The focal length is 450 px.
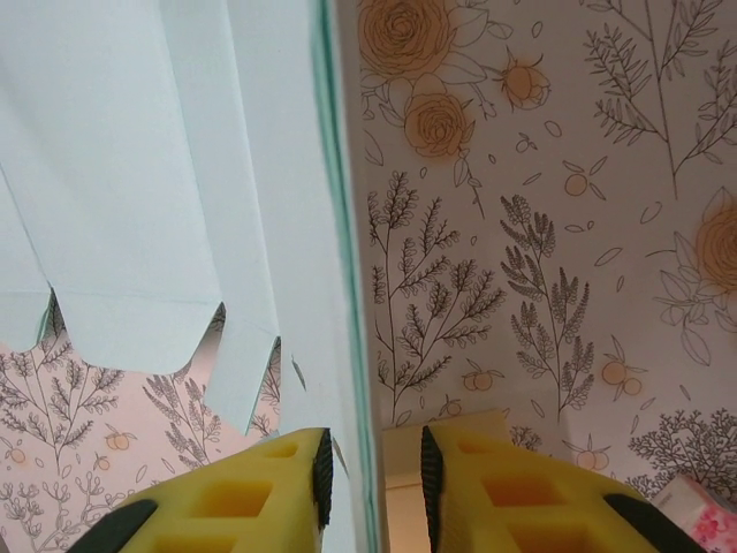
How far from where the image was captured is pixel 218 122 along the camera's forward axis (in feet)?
0.620

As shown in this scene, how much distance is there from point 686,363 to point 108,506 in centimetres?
32.0

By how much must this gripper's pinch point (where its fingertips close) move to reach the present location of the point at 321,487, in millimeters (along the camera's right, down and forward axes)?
(-10, 2, -13)

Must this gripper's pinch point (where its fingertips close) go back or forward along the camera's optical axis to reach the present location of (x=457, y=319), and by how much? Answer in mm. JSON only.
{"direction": "forward", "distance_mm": 119}

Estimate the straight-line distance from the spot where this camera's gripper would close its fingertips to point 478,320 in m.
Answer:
0.128

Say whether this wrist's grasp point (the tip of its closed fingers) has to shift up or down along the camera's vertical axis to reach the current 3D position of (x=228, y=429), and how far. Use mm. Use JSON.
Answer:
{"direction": "down", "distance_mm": 46}

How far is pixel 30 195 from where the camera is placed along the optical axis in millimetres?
219

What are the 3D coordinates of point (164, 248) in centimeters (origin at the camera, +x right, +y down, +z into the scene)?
(-10.1, -1.4, 21.7)

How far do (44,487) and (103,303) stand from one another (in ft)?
0.426

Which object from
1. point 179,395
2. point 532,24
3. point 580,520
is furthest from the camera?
point 179,395

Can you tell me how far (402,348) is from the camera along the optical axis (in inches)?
8.60

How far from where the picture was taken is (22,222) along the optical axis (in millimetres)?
224

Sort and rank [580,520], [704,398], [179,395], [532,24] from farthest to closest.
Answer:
[179,395] → [704,398] → [532,24] → [580,520]

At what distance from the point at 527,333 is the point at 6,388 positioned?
11.24 inches

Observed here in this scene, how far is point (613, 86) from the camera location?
18.2 cm

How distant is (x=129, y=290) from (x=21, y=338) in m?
0.072

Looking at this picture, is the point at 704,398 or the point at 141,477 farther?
the point at 141,477

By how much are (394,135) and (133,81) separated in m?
0.119

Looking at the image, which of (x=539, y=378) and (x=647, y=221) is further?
(x=539, y=378)

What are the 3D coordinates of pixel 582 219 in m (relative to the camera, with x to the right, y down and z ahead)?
(0.092, -0.025, 0.195)

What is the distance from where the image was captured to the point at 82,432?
252mm

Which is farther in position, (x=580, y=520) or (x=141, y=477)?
(x=141, y=477)

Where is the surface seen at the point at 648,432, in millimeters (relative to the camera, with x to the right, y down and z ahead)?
(133, 75, 213)

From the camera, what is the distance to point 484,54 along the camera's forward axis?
7.27 inches

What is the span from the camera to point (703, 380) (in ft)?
0.670

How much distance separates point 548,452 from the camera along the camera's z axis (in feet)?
0.727

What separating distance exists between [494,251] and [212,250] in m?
0.131
